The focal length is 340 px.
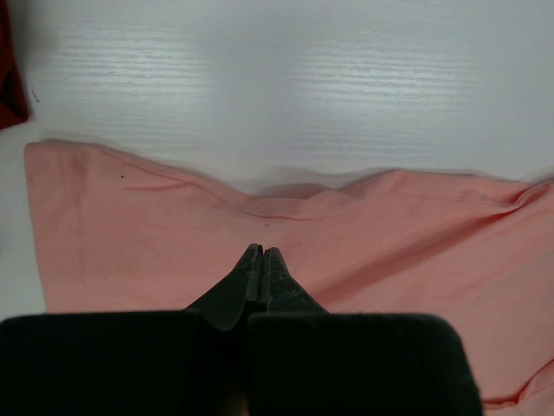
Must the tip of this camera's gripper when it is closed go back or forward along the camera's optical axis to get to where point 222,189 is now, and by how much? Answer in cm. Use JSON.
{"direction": "forward", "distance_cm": 6.5}

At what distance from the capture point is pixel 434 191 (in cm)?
23.4

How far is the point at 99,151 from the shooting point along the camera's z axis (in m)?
0.20

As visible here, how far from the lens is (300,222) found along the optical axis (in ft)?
0.73

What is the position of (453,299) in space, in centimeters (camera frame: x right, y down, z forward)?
(14.2, 7.1, 27.4)

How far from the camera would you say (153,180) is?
204 millimetres

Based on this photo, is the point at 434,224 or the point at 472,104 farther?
the point at 434,224

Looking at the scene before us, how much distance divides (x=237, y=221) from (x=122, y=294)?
97mm

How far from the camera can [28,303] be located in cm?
22.8

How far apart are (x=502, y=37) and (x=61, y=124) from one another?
265 mm

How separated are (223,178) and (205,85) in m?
0.06

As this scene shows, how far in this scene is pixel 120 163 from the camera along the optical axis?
19.9 cm

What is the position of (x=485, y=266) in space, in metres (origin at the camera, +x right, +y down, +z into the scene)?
(0.162, 0.042, 0.264)

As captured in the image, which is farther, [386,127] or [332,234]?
[332,234]

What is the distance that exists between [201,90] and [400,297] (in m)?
0.21

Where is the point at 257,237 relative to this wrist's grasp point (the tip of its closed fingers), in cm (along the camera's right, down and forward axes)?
(-0.9, 0.1, 8.1)

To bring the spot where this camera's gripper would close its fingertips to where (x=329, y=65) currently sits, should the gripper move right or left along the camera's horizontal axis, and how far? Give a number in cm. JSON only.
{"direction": "right", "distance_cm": 3.5}

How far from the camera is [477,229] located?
0.25 meters

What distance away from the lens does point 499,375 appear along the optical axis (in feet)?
1.05

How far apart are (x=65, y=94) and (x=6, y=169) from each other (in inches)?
2.27

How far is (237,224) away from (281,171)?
4.6 cm

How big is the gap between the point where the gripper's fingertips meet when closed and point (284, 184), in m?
0.08

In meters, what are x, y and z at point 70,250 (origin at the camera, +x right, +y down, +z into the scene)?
(-0.135, 0.024, 0.216)

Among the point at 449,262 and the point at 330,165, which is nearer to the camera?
the point at 330,165

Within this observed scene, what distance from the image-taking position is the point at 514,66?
0.21 m

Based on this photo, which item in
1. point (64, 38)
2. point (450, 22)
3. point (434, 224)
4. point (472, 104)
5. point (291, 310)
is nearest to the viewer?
point (291, 310)

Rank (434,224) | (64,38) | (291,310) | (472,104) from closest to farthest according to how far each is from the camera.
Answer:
(291,310)
(64,38)
(472,104)
(434,224)
